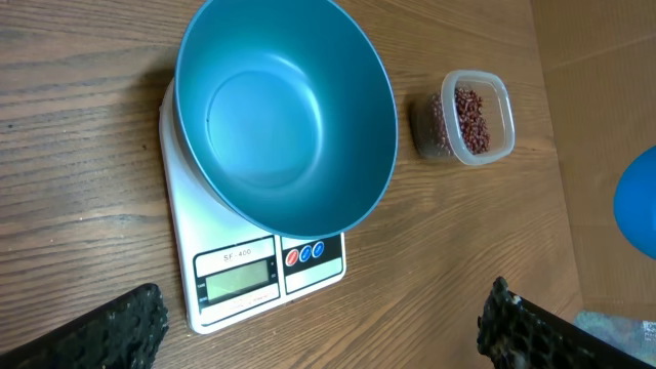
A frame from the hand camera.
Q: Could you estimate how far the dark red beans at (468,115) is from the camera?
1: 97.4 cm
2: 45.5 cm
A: 2: 45.5 cm
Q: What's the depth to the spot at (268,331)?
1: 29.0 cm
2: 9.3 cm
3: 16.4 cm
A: 1: 29.0 cm
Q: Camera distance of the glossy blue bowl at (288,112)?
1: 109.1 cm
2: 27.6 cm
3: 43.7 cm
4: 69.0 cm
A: 2: 27.6 cm
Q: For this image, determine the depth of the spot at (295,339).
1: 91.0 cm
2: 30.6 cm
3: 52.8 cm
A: 2: 30.6 cm
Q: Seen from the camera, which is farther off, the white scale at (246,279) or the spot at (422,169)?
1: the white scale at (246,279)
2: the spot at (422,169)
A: 2: the spot at (422,169)
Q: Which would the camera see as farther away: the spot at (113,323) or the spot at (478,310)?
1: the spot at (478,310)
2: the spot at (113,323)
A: 1: the spot at (478,310)
